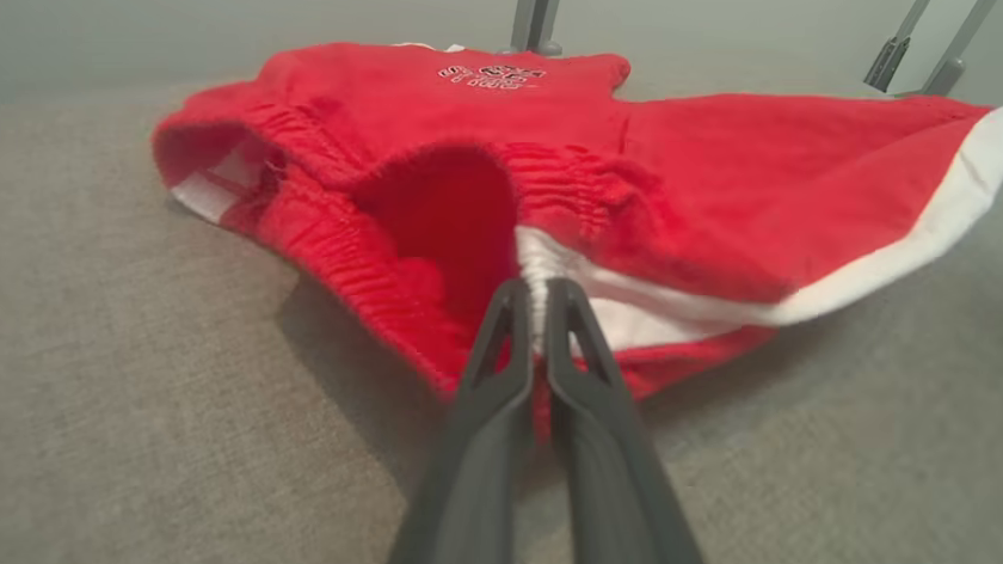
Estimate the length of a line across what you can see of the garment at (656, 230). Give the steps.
Actual size: about 25.3 cm
Edges: (190, 208), (951, 245)
Size in the image = sqrt((951 - 190)^2 + (245 - 208)^2) = 762 px
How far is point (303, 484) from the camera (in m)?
0.140
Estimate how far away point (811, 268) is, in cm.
16.6
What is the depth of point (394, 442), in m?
0.154
